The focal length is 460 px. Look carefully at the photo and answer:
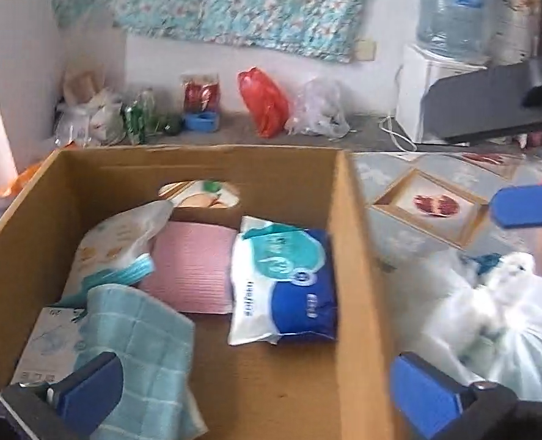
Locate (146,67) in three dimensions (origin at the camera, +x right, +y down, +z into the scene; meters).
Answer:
(-0.512, -0.640, 1.785)

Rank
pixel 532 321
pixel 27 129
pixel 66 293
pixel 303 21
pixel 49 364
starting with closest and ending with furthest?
pixel 532 321
pixel 49 364
pixel 66 293
pixel 27 129
pixel 303 21

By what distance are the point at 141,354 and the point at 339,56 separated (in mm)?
1677

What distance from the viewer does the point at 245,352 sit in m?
0.358

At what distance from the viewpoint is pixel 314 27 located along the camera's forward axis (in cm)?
170.3

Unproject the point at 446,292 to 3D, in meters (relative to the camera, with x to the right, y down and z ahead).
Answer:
(0.125, 0.050, 0.306)

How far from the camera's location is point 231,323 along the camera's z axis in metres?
0.381

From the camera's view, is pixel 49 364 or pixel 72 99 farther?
pixel 72 99

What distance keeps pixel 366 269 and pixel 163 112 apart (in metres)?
1.740

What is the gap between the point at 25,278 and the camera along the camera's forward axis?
1.147ft

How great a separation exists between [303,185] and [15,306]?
0.944 feet

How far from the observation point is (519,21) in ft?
4.951

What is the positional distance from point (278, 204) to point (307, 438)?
0.234 metres

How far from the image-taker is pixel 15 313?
0.330 m

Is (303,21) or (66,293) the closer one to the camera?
(66,293)

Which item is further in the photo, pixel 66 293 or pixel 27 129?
pixel 27 129

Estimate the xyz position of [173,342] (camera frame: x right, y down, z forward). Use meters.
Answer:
(-0.074, 0.093, 0.335)

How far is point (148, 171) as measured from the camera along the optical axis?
44.8 cm

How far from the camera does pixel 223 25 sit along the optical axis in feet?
5.550

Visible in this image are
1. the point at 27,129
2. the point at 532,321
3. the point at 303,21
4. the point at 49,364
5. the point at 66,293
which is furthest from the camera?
the point at 303,21

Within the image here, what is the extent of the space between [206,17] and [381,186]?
136.9 cm

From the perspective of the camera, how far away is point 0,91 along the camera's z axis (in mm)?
1258

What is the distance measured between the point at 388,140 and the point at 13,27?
1467 millimetres
